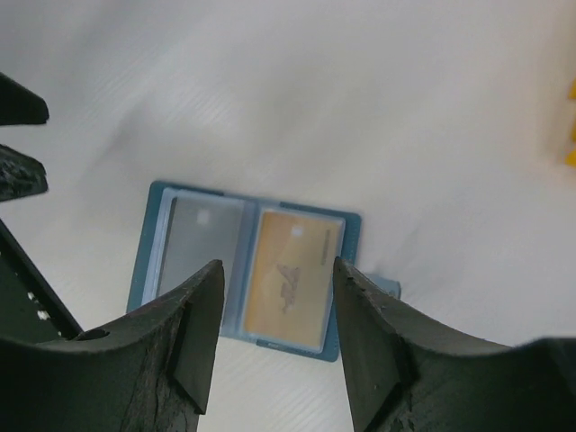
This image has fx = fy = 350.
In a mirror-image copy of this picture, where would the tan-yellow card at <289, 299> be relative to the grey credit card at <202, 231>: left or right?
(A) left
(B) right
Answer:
A
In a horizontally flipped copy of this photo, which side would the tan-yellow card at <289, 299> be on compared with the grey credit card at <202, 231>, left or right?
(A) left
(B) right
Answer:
A
